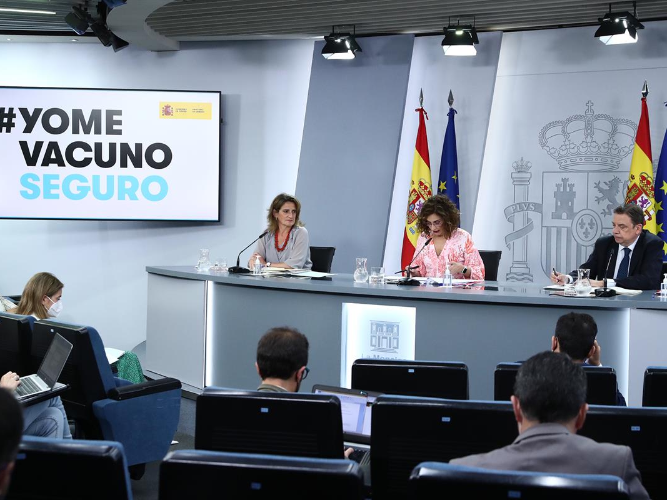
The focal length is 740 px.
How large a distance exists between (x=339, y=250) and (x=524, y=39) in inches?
105

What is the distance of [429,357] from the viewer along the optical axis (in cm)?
434

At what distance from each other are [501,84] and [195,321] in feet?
12.3

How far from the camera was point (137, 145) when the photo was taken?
744 centimetres

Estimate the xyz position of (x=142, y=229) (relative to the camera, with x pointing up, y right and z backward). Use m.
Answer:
(0.23, -2.05, -7.93)

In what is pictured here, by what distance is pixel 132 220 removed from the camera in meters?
7.62

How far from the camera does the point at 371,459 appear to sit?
2.06 m

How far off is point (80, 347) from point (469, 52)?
4.27 meters

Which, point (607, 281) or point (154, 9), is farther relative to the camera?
point (154, 9)

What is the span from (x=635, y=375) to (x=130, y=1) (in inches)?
181

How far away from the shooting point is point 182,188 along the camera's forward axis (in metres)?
7.50

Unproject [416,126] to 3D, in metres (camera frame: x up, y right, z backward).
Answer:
(1.22, 0.82, -7.32)

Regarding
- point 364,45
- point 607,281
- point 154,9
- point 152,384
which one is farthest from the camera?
point 364,45

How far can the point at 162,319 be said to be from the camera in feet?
18.5

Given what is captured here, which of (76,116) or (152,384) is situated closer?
(152,384)

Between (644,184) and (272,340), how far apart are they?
15.9 feet

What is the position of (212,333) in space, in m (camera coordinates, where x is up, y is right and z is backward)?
(-0.59, -0.86, -5.24)

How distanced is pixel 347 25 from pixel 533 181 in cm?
229

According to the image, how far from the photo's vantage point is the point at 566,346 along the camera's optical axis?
265cm

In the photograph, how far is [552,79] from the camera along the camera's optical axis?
6.84 m

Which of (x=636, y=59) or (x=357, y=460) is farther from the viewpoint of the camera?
(x=636, y=59)

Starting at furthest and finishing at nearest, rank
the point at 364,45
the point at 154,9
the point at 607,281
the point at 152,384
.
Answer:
the point at 364,45 > the point at 154,9 > the point at 607,281 > the point at 152,384

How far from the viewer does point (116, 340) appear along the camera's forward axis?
8.00m
